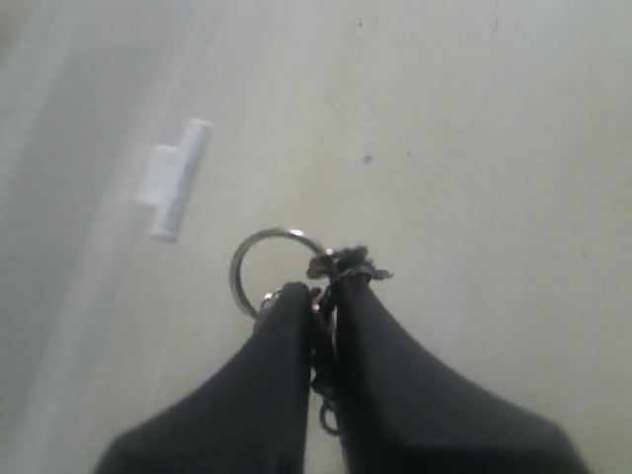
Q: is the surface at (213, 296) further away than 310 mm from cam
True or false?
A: false
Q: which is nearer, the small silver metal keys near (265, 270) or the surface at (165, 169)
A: the small silver metal keys near (265, 270)
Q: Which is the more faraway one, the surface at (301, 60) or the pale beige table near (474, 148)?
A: the surface at (301, 60)
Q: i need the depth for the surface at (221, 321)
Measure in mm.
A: 211 mm
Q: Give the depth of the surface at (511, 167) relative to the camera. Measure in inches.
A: 7.0 in
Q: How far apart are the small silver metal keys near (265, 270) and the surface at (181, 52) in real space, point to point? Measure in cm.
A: 15.1 cm
